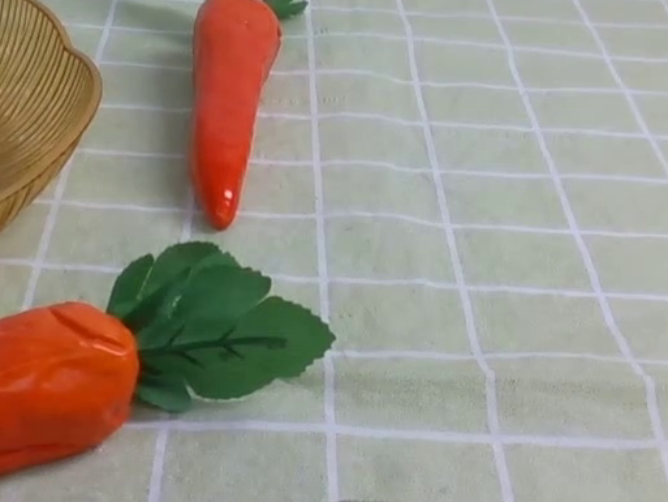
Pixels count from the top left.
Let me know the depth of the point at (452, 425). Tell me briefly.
Roughly 358 mm.
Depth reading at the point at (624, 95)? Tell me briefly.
Looks like 563 mm.
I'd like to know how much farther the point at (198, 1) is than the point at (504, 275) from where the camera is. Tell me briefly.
179 mm farther.
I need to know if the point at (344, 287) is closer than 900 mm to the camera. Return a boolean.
true
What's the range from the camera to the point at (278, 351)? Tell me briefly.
It's 338 mm away.
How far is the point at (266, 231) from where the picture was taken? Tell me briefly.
The depth is 438 mm.
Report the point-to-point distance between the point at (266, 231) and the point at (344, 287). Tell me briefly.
Roughly 43 mm.
